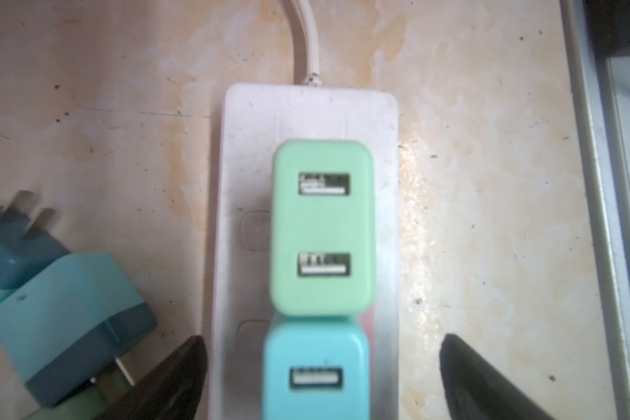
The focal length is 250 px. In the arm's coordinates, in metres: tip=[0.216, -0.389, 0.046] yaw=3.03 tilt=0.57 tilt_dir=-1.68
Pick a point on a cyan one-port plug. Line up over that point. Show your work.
Cyan one-port plug: at (315, 376)
Going straight down, the gripper lands at: (321, 351)
Error right in the picture ≈ -0.002 m
Error up in the picture ≈ 0.010 m (measured in the arm's xy plane; from this camera angle, the point appears below the landing spot)
Picture right, in the arm's axes = (cos(yaw), sin(yaw)) = (cos(3.03), sin(3.03)) = (-0.994, 0.111)
Picture up, in the arm's axes = (-sin(yaw), cos(yaw)) = (-0.111, -0.994)
Move = error right × picture right + error up × picture up = -0.002 × (-0.994, 0.111) + 0.010 × (-0.111, -0.994) = (0.001, -0.010) m
Goal = tip + move = (0.216, -0.389) + (0.001, -0.010) = (0.217, -0.399) m
Length of the move = √(0.001² + (-0.010)²) = 0.010 m
Lined up already (within 0.02 m)? 0.010 < 0.02, so yes
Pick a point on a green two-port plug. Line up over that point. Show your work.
Green two-port plug: at (322, 227)
Going straight down, the gripper lands at: (321, 351)
Error right in the picture ≈ 0.000 m
Error up in the picture ≈ 0.043 m
Picture right, in the arm's axes = (cos(yaw), sin(yaw)) = (cos(3.03), sin(3.03)) = (-0.994, 0.111)
Picture up, in the arm's axes = (-sin(yaw), cos(yaw)) = (-0.111, -0.994)
Move = error right × picture right + error up × picture up = 0.000 × (-0.994, 0.111) + 0.043 × (-0.111, -0.994) = (-0.005, -0.043) m
Goal = tip + move = (0.216, -0.389) + (-0.005, -0.043) = (0.211, -0.432) m
Length of the move = √((-0.005)² + (-0.043)²) = 0.043 m
Lined up already (within 0.02 m)? 0.043 ≥ 0.02, so no
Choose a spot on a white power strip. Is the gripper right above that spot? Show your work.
White power strip: at (251, 143)
Going straight down, the gripper lands at: (321, 351)
Error right in the picture ≈ -0.030 m
Error up in the picture ≈ 0.079 m
Picture right, in the arm's axes = (cos(yaw), sin(yaw)) = (cos(3.03), sin(3.03)) = (-0.994, 0.111)
Picture up, in the arm's axes = (-sin(yaw), cos(yaw)) = (-0.111, -0.994)
Move = error right × picture right + error up × picture up = -0.030 × (-0.994, 0.111) + 0.079 × (-0.111, -0.994) = (0.021, -0.082) m
Goal = tip + move = (0.216, -0.389) + (0.021, -0.082) = (0.237, -0.471) m
Length of the move = √(0.021² + (-0.082)²) = 0.085 m
Lined up (within 0.02 m)? 0.085 ≥ 0.02, so no
